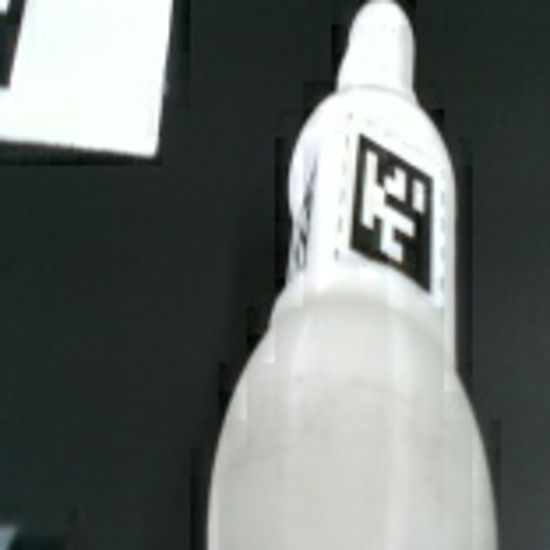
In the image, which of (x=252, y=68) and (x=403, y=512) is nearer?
(x=403, y=512)

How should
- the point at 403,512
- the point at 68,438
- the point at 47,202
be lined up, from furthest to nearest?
the point at 47,202 → the point at 68,438 → the point at 403,512

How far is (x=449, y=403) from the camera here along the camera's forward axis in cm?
10.7

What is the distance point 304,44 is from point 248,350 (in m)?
0.068

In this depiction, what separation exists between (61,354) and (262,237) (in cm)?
6.1

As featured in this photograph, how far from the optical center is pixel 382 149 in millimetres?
134

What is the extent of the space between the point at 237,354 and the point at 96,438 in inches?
1.61

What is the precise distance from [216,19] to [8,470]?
0.104 meters

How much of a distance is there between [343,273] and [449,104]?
0.088 metres

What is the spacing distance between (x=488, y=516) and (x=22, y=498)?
11.9 centimetres

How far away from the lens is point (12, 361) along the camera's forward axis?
6.49 inches

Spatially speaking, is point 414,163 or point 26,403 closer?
point 414,163

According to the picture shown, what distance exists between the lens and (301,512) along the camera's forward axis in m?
0.097

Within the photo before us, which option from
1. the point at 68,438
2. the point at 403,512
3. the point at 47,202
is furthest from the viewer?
the point at 47,202

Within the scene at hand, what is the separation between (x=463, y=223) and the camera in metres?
0.175

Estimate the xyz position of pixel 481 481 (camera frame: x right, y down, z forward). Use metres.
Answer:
(0.041, 0.023, 0.108)

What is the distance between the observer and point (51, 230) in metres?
0.176

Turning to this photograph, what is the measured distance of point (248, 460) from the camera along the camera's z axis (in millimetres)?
104

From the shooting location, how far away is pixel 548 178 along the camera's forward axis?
0.179 metres

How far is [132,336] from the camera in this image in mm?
166

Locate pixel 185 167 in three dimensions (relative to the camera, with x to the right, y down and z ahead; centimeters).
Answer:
(-2.9, -2.0, 18.2)

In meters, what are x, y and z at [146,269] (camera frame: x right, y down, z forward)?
(-0.039, -0.001, 0.172)

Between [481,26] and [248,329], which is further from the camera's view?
[481,26]
